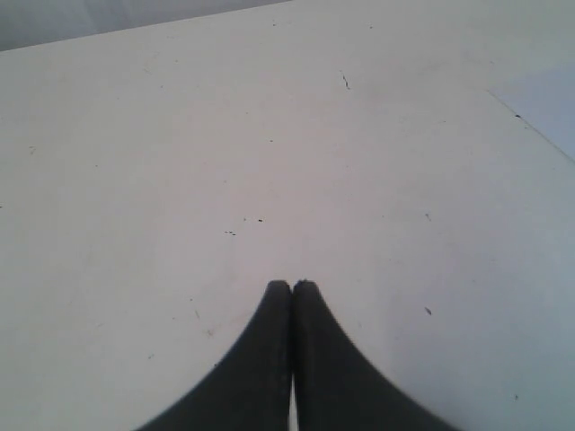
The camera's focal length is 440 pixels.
What distance is there between the spot at pixel (386, 63) and the paper seen at (552, 99) in centimetres? Just the number. 16.4
Compute the norm of the vector from the spot at pixel (331, 56) to the spot at pixel (496, 115). I need it in centimetres. Just the number. 20.3
Let me know the depth of the paper seen at (552, 99). I need it in centimetres. Just the number. 39.1
the depth at the spot at pixel (320, 41) in centimetres? Just the number. 54.7
